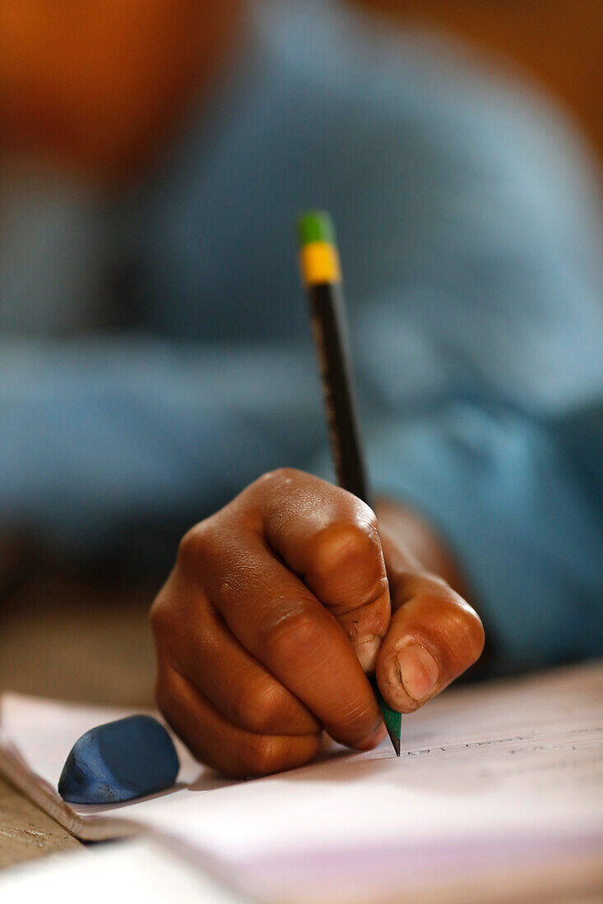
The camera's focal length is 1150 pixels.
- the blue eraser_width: 1.6 cm
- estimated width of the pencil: 0.7 cm
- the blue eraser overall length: 2.5 cm
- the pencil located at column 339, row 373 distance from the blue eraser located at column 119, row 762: 10.6 cm
